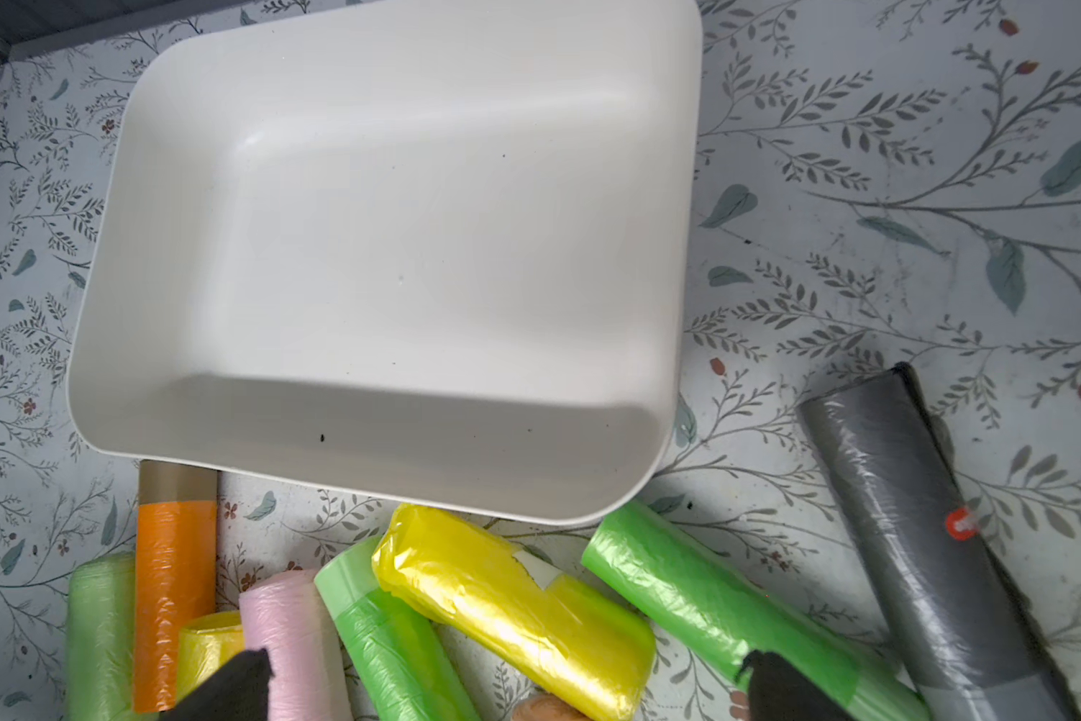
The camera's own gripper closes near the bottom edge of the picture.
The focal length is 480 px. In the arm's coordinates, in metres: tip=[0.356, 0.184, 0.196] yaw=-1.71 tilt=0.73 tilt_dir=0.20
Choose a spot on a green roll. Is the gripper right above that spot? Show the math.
Green roll: pixel (646, 558)
Where the gripper would land: (603, 585)
Gap right in the picture ~ 0.021 m
Gap up in the picture ~ 0.013 m
Picture right, in the arm's axes = (cos(yaw), sin(yaw)) = (cos(-1.71), sin(-1.71)) = (-0.139, -0.990)
Picture up, in the arm's axes = (-sin(yaw), cos(yaw)) = (0.990, -0.139)
Move = gap right * picture right + gap up * picture up = 0.021 * (-0.139, -0.990) + 0.013 * (0.990, -0.139) = (0.010, -0.023) m
Goal = tip + move = (0.356, 0.184) + (0.010, -0.023) = (0.366, 0.161) m
Distance to move = sqrt(0.010**2 + (-0.023)**2) = 0.025 m
Lined up (within 0.02 m)? 0.025 >= 0.02, so no
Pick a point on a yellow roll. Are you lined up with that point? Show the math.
Yellow roll: pixel (478, 585)
Where the gripper would land: (603, 585)
Gap right in the picture ~ -0.061 m
Gap up in the picture ~ 0.000 m
Picture right, in the arm's axes = (cos(yaw), sin(yaw)) = (cos(-1.71), sin(-1.71)) = (-0.139, -0.990)
Picture up, in the arm's axes = (-sin(yaw), cos(yaw)) = (0.990, -0.139)
Move = gap right * picture right + gap up * picture up = -0.061 * (-0.139, -0.990) + 0.000 * (0.990, -0.139) = (0.008, 0.060) m
Goal = tip + move = (0.356, 0.184) + (0.008, 0.060) = (0.364, 0.244) m
Distance to move = sqrt(0.008**2 + 0.060**2) = 0.061 m
Lined up (within 0.02 m)? 0.061 >= 0.02, so no
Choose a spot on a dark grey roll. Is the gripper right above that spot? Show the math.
Dark grey roll: pixel (982, 669)
Where the gripper would land: (603, 585)
Gap right in the picture ~ 0.147 m
Gap up in the picture ~ -0.023 m
Picture right, in the arm's axes = (cos(yaw), sin(yaw)) = (cos(-1.71), sin(-1.71)) = (-0.139, -0.990)
Picture up, in the arm's axes = (-sin(yaw), cos(yaw)) = (0.990, -0.139)
Move = gap right * picture right + gap up * picture up = 0.147 * (-0.139, -0.990) + (-0.023) * (0.990, -0.139) = (-0.043, -0.142) m
Goal = tip + move = (0.356, 0.184) + (-0.043, -0.142) = (0.313, 0.042) m
Distance to move = sqrt((-0.043)**2 + (-0.142)**2) = 0.148 m
Lined up (within 0.02 m)? 0.148 >= 0.02, so no
